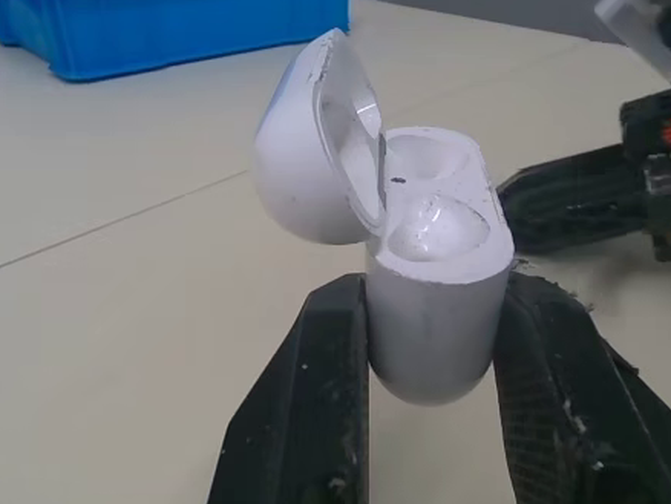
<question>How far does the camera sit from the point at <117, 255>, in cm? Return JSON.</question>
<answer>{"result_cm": 27.1}</answer>
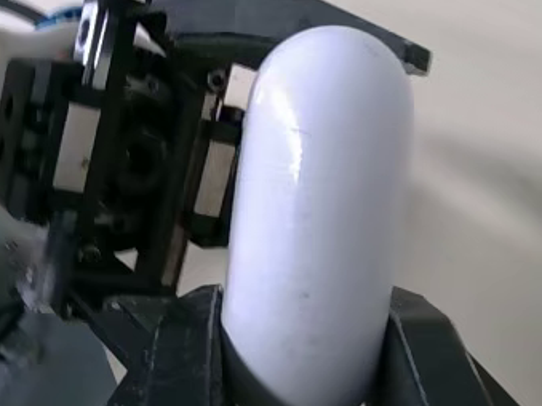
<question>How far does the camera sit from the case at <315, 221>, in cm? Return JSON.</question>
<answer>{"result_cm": 7.3}</answer>
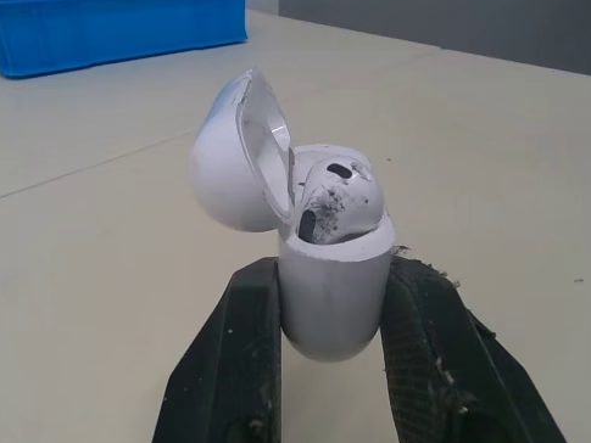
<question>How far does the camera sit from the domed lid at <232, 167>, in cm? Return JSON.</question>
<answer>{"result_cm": 7.6}</answer>
